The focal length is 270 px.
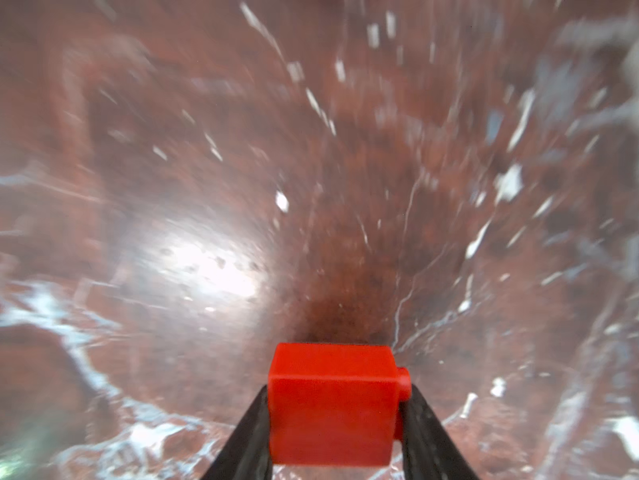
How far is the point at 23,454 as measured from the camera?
0.12m

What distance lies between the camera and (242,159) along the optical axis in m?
0.10

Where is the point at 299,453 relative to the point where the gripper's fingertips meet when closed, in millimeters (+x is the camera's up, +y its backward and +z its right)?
(-11, 9, -10)

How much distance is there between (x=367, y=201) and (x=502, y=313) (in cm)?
7.1

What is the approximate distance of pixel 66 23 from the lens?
89 millimetres

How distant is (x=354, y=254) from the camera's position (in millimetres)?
102

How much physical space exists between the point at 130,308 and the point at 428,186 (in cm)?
12.1

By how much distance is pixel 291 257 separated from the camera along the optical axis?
0.10 meters

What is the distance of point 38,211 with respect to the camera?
0.10 metres

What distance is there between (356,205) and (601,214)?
0.308 ft

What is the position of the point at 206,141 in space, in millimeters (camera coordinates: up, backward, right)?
(31, -95, -38)

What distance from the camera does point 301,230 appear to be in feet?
0.33

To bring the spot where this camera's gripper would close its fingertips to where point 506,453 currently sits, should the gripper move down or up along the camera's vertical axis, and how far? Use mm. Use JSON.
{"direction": "down", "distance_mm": 42}

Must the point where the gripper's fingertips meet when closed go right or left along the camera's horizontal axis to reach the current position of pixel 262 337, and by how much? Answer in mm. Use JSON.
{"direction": "left", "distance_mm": 27}

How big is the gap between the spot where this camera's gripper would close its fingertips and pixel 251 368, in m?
0.04

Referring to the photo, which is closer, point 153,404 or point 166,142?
point 166,142

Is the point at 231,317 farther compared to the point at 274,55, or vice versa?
the point at 231,317

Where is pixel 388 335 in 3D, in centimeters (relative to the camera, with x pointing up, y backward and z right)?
(-3.7, -10.9, 2.8)

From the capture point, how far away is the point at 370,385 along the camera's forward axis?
0.08m

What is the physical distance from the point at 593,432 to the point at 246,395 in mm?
159

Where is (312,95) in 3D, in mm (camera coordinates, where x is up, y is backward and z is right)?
(45, -91, -2)

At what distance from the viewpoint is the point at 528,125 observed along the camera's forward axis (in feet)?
0.30

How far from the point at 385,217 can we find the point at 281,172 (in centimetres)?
4.0

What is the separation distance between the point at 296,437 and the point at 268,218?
0.07 metres

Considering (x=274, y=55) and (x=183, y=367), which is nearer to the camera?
(x=274, y=55)
